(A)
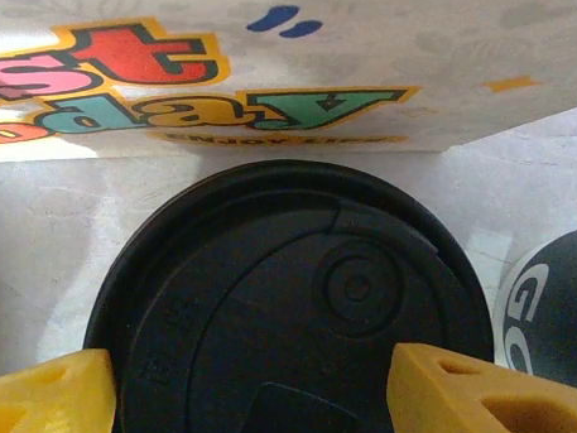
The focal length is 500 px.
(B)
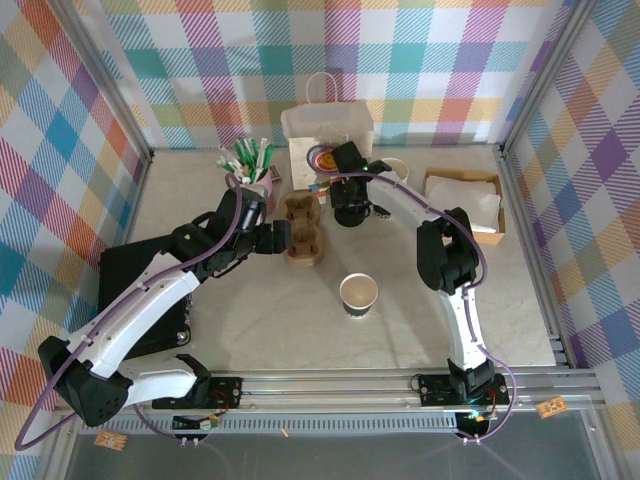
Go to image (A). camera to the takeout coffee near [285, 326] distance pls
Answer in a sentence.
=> The takeout coffee near [285, 326] sits about 96 mm away.
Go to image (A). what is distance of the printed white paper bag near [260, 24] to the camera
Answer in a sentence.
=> The camera is 60 mm from the printed white paper bag near [260, 24].
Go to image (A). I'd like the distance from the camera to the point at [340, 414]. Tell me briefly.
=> Around 100 mm.
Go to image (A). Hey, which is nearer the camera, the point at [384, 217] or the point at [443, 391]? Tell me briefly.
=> Should be the point at [443, 391].
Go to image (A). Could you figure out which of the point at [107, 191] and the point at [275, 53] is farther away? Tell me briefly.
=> The point at [107, 191], by depth.
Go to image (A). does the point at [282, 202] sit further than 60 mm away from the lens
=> yes
